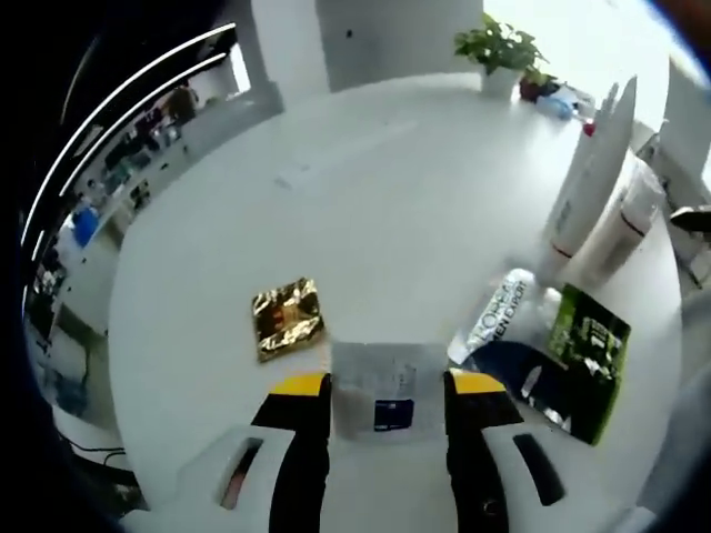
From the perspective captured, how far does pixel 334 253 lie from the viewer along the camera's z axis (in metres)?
0.214

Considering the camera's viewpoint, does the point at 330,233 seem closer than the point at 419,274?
No

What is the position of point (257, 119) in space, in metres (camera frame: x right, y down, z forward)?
(-0.492, -0.625, 0.710)

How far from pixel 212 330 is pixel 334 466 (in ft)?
0.537

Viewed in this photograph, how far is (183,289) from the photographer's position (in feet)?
0.711

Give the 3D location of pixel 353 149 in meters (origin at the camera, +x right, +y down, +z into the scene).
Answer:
(-0.040, -0.202, 0.346)

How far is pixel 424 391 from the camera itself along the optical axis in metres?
0.100

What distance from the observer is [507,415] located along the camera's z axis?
0.060 metres

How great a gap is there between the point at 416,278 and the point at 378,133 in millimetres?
322

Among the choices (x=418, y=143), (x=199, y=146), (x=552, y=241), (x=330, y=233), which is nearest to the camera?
(x=552, y=241)

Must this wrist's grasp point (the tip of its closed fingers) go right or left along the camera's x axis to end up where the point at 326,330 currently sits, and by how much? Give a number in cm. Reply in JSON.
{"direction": "left", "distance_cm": 3.7}

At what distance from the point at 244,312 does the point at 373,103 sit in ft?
2.066

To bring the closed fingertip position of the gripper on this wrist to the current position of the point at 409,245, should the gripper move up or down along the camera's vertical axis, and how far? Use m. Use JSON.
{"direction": "up", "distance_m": 0.075}

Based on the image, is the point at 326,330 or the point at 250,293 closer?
the point at 326,330

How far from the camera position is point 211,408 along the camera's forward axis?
136 mm

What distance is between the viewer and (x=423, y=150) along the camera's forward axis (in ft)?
1.045

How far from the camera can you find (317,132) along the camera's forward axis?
431 mm

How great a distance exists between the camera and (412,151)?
32.0cm

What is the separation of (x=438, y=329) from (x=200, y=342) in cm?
21.8

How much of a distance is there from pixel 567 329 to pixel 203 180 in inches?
26.65

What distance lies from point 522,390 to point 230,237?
0.340m

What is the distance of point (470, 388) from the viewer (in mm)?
79

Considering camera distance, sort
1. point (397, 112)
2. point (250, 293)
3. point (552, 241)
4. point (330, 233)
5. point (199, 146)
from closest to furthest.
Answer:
point (552, 241) < point (250, 293) < point (330, 233) < point (397, 112) < point (199, 146)

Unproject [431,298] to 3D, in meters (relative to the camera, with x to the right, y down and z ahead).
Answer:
(0.040, 0.019, 0.175)

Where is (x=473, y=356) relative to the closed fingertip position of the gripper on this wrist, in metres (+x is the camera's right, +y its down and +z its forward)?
(0.067, 0.006, 0.018)

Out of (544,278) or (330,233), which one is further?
(330,233)

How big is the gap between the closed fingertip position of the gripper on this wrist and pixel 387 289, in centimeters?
7.3
